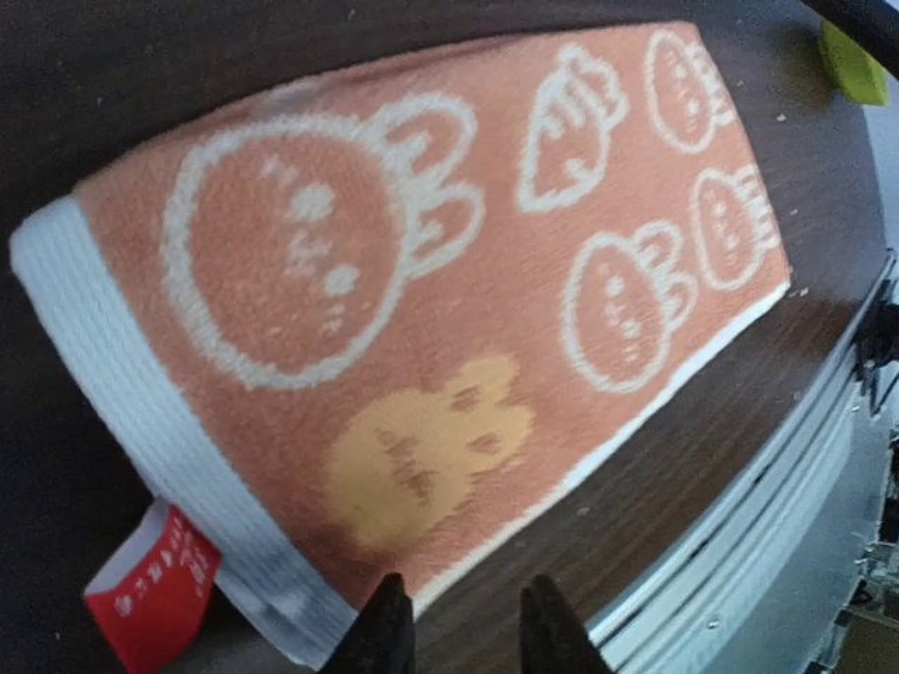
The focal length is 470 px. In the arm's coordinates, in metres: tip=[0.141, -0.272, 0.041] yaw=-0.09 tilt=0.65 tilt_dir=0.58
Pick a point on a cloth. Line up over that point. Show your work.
Cloth: at (367, 309)
Going straight down, the gripper lands at: (422, 556)
Offset right in the image ≈ -0.014 m
Offset up in the image ≈ 0.062 m
Image right, in the arm's axes = (cos(yaw), sin(yaw)) = (cos(-0.09), sin(-0.09)) = (0.996, -0.090)
Image up, in the arm's axes = (-sin(yaw), cos(yaw)) = (0.090, 0.996)
Move = offset right · image right + offset up · image up = -0.014 · (0.996, -0.090) + 0.062 · (0.090, 0.996) = (-0.008, 0.063) m
New position = tip + move = (0.141, -0.272) + (-0.008, 0.063) = (0.133, -0.209) m
Distance to move = √((-0.008)² + 0.063²) = 0.064 m
Lined up before moving (within 0.02 m)? 0.064 ≥ 0.02, so no
